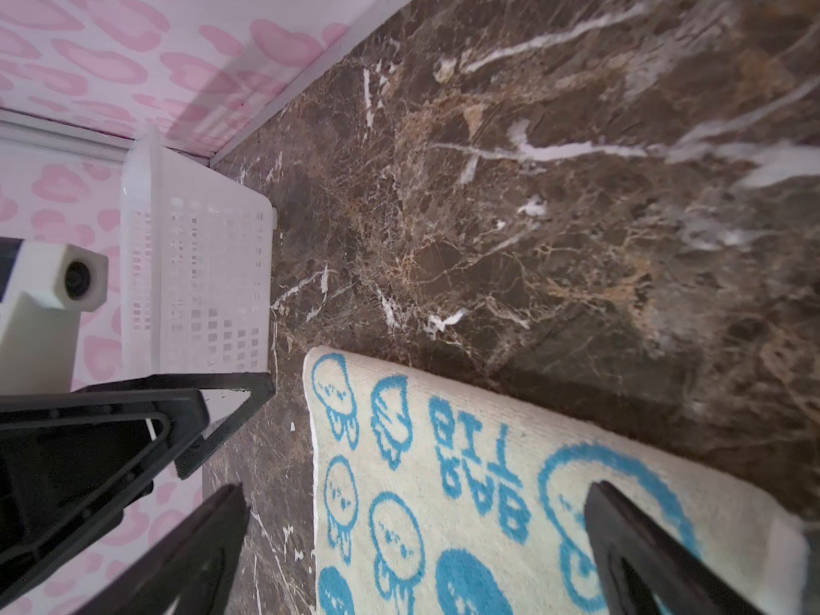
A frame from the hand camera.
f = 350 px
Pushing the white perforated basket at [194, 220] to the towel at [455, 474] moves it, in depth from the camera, closer
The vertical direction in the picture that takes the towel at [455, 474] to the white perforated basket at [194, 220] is up.
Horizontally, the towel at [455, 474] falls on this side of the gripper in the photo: right
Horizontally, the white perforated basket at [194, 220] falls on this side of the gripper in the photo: left
